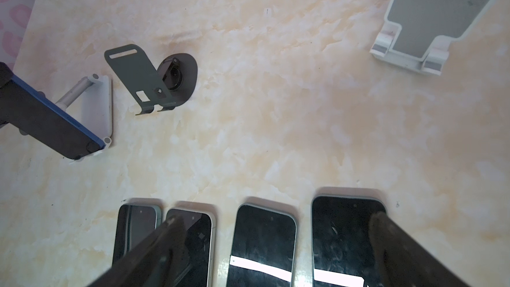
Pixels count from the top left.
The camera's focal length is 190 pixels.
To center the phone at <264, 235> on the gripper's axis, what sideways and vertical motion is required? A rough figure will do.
Left 1 cm and down 12 cm
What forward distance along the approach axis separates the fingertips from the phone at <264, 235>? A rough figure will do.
7 cm
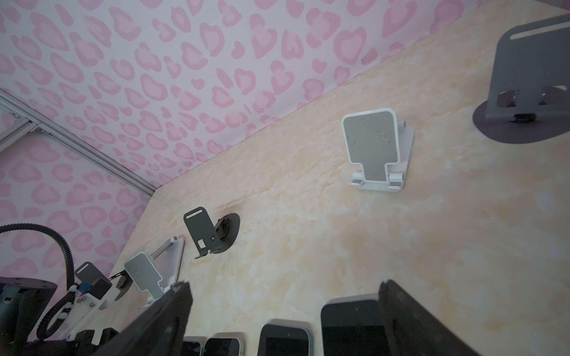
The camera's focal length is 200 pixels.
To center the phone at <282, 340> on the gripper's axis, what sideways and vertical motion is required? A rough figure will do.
Right 0 cm and down 18 cm
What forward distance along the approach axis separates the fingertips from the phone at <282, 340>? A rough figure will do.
7 cm
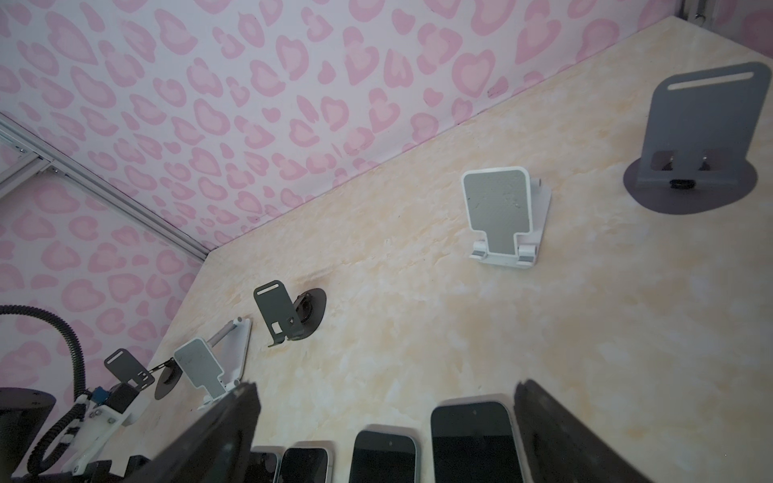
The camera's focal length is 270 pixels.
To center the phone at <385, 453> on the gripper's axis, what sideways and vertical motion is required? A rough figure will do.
Right 0 cm and down 19 cm
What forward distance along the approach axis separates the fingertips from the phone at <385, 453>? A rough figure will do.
8 cm
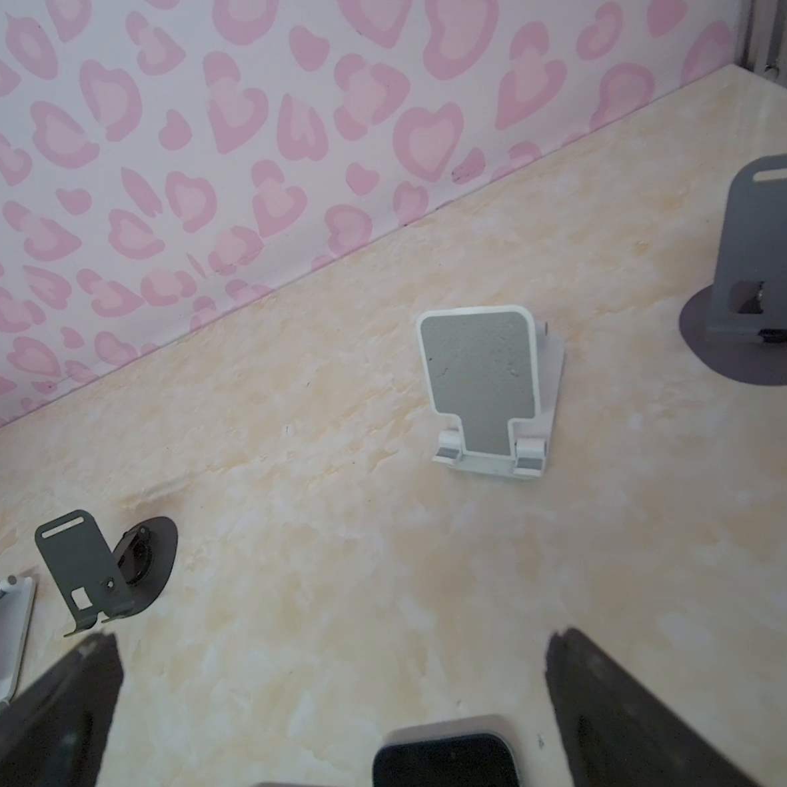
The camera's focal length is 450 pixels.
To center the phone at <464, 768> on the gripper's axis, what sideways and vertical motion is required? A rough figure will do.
Right 6 cm and down 15 cm
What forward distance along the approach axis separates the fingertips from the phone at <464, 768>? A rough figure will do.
5 cm
